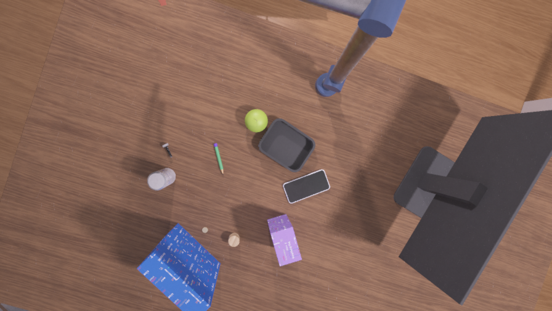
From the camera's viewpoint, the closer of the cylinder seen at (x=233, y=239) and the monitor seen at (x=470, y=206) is the monitor.
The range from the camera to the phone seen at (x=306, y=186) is 113 cm.
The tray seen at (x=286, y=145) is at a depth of 112 cm.
